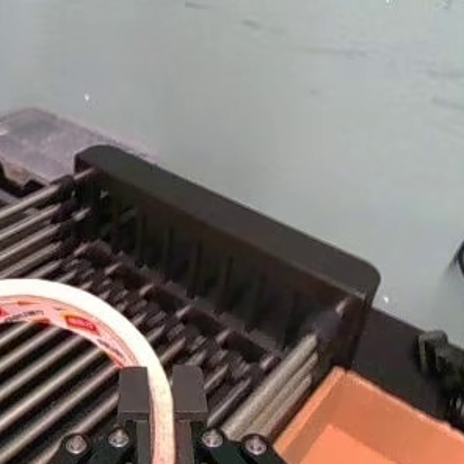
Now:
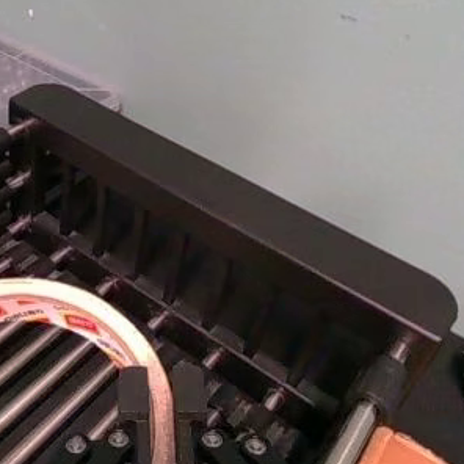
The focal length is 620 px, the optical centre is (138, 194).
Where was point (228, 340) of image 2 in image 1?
[234, 323]
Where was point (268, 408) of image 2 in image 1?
[261, 367]
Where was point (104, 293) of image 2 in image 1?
[143, 295]
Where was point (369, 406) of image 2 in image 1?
[312, 336]
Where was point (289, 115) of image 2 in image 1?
[279, 163]
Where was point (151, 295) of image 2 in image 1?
[177, 294]
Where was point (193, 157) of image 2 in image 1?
[203, 191]
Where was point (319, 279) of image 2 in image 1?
[285, 264]
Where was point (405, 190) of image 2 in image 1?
[365, 215]
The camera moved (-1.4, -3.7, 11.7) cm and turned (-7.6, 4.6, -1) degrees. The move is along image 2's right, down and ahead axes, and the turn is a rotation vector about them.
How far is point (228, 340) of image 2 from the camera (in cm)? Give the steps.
Match in image 1: (234, 323)
Lens distortion: small
Without the rotation = (234, 323) rotated by (7.6, -4.6, 1) degrees = (181, 239)
Shift in y = 239 - 340 = -101 px
Pixels from centre = 239 - 194 = 45 px
Depth = (focal length · move down - pixels from centre · move ahead) / shift = (620 · (-3.7) - 45 · 11.7) / (-101) = (-2294 - 526.5) / (-101) = -2820.5 / (-101) = 27.9 cm
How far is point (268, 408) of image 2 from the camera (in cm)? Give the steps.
Match in image 1: (261, 367)
Lens distortion: small
Without the rotation = (261, 367) rotated by (7.6, -4.6, 1) degrees = (205, 281)
Shift in y = 281 - 408 = -127 px
Pixels from centre = 281 - 194 = 87 px
Depth = (focal length · move down - pixels from centre · move ahead) / shift = (620 · (-3.7) - 87 · 11.7) / (-127) = (-2294 - 1017.9) / (-127) = -3311.9 / (-127) = 26.1 cm
